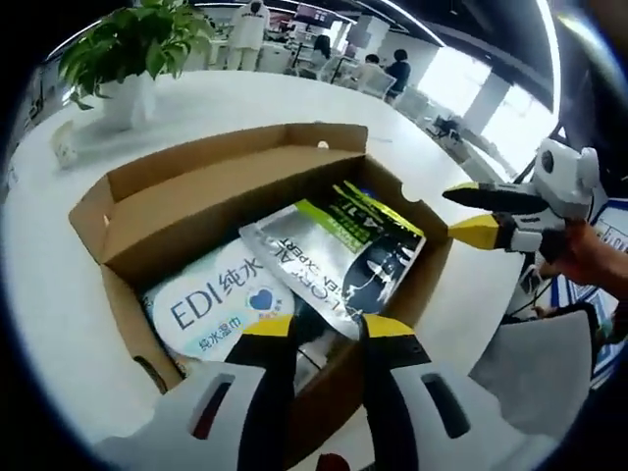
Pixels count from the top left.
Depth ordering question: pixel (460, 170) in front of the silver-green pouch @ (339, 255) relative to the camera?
No
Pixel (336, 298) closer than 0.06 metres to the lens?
No
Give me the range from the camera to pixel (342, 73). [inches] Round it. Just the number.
115
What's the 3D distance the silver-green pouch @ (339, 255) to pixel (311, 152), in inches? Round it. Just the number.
6
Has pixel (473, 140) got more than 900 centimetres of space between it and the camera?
No
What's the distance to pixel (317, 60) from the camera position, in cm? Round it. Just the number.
215
